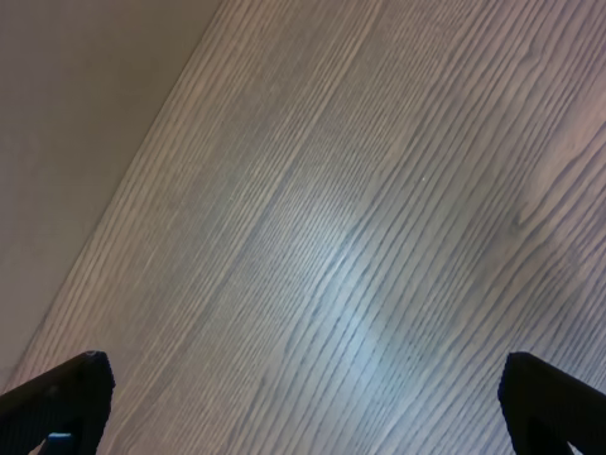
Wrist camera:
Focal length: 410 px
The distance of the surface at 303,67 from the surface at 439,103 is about 14.0 centimetres.
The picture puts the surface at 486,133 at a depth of 36.6 centimetres.
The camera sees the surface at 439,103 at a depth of 37.8 centimetres.
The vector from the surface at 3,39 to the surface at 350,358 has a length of 37.2 centimetres.
